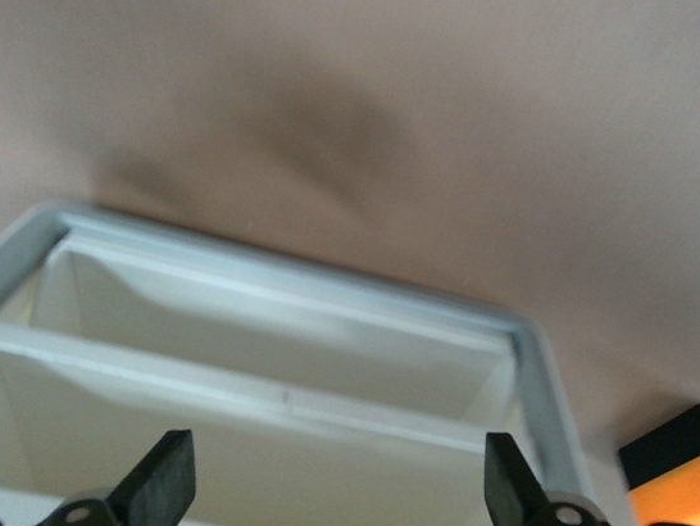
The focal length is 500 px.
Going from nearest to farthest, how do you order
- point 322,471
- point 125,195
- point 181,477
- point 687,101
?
1. point 181,477
2. point 687,101
3. point 322,471
4. point 125,195

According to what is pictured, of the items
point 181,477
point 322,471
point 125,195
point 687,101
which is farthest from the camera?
point 125,195

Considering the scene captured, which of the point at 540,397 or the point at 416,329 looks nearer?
the point at 540,397

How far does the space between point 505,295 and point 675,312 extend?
9.7 cm

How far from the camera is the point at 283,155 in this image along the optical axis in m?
0.248

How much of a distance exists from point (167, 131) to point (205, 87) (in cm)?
3.3

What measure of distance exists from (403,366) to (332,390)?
0.052m

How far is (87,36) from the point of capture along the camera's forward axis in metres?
0.225

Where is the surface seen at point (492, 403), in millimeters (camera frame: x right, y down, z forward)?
(83, 81, 282)

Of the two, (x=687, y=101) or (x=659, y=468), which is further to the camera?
(x=659, y=468)

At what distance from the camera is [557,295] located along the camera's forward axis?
0.279 m

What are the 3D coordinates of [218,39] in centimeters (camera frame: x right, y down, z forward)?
(-5.7, -9.7, 21.8)

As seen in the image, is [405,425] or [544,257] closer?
[405,425]

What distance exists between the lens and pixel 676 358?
29.6cm

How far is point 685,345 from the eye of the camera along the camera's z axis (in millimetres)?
289

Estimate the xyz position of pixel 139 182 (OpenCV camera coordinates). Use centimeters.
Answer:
(-11.2, -4.2, 26.8)

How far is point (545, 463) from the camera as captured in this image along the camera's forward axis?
0.738ft

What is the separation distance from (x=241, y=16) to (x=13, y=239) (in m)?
0.150

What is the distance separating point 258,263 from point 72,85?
0.121 metres

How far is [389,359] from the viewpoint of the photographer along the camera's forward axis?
296 mm

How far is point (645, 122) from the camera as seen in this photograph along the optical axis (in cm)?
21.5

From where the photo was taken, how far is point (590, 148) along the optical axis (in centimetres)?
22.5
